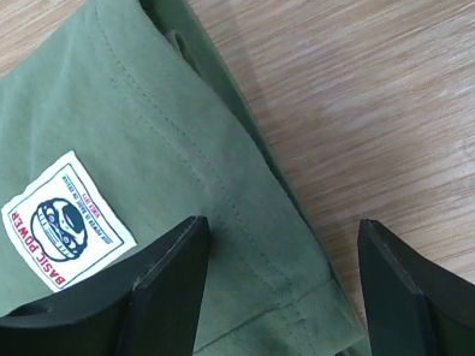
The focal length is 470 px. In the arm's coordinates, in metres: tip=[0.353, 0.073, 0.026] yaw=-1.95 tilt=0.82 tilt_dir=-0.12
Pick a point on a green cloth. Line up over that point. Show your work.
Green cloth: at (128, 88)
Going straight down, the gripper lands at: (280, 231)
Gap right in the image ~ -0.047 m
Gap up in the image ~ 0.045 m
Image right, in the arm's axes = (cos(yaw), sin(yaw)) = (cos(-1.95), sin(-1.95)) = (-0.370, -0.929)
Image up, in the arm's axes = (-sin(yaw), cos(yaw)) = (0.929, -0.370)
Move = gap right * image right + gap up * image up = -0.047 * (-0.370, -0.929) + 0.045 * (0.929, -0.370) = (0.059, 0.027) m
Goal = tip + move = (0.353, 0.073) + (0.059, 0.027) = (0.412, 0.100) m
Distance to move = sqrt(0.059**2 + 0.027**2) = 0.065 m
Lined up before the move (within 0.02 m)? 0.065 >= 0.02, so no
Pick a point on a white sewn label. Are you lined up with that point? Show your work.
White sewn label: at (61, 224)
Going straight down, the gripper lands at: (280, 231)
Gap right in the image ~ -0.076 m
Gap up in the image ~ 0.000 m
Image right, in the arm's axes = (cos(yaw), sin(yaw)) = (cos(-1.95), sin(-1.95)) = (-0.370, -0.929)
Image up, in the arm's axes = (-sin(yaw), cos(yaw)) = (0.929, -0.370)
Move = gap right * image right + gap up * image up = -0.076 * (-0.370, -0.929) + 0.000 * (0.929, -0.370) = (0.028, 0.071) m
Goal = tip + move = (0.353, 0.073) + (0.028, 0.071) = (0.381, 0.144) m
Distance to move = sqrt(0.028**2 + 0.071**2) = 0.076 m
Lined up (within 0.02 m)? 0.076 >= 0.02, so no
